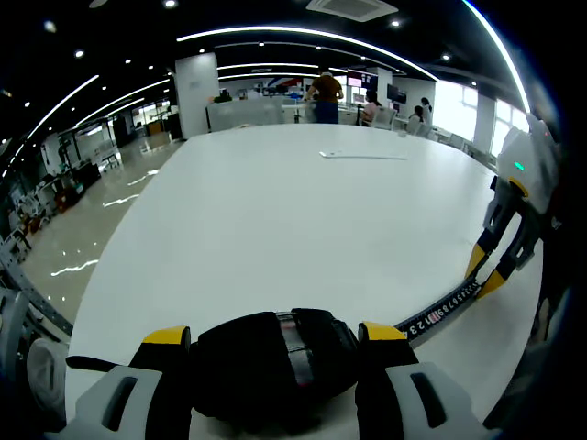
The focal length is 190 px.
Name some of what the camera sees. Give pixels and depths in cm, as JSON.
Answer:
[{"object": "black tape measure case", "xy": [276, 362], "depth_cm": 5.6}, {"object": "blade", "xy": [440, 306], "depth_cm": 13.7}]

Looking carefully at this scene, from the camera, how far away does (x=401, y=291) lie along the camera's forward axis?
164 mm

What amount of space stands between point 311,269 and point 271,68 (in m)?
6.60

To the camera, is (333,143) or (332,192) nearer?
(332,192)

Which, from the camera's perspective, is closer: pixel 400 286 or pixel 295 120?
pixel 400 286

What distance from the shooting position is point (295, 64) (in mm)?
4354

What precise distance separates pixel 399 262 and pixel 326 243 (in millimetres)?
90

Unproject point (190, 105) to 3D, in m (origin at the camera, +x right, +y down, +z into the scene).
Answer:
(-2.524, -3.419, 4.031)

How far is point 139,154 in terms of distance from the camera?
12.358 ft

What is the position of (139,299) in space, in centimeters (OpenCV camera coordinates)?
(-15.2, 7.1, 15.7)

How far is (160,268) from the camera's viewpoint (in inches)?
7.55

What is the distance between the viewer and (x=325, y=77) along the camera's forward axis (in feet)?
6.67

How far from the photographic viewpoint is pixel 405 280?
17.4 cm

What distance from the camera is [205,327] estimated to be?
0.468 ft

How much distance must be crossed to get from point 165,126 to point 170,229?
601.4 centimetres

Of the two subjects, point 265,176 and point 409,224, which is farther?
point 265,176

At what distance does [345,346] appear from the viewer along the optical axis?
69 mm

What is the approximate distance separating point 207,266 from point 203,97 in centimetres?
575.4
